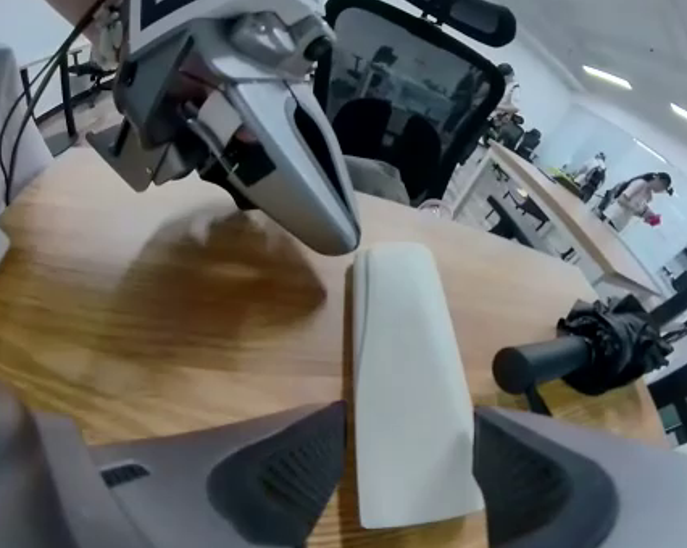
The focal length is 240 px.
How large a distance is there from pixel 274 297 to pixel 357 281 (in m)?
0.053

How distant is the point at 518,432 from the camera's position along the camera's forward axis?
0.051 metres

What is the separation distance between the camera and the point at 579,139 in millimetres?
3113

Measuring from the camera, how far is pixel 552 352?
121 millimetres

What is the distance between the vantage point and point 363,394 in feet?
0.363

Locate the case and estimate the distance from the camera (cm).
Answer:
(400, 355), 12.3 cm

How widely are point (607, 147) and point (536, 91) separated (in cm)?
194.6

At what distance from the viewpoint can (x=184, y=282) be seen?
143 millimetres

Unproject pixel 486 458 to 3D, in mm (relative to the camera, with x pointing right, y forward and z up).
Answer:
(47, 62, -67)

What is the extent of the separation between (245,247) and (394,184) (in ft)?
1.644

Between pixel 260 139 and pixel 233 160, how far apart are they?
2.0 cm

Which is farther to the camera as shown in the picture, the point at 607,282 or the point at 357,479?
the point at 607,282

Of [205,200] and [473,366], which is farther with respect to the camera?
[205,200]

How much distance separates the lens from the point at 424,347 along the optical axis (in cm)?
12.5

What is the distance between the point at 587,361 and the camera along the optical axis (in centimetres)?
12.7

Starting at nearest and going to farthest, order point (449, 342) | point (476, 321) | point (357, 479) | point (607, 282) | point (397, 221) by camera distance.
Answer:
point (357, 479)
point (449, 342)
point (476, 321)
point (397, 221)
point (607, 282)

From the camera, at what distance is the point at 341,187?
0.485 ft

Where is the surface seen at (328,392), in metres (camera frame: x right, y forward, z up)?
(-0.010, 0.121, -0.062)
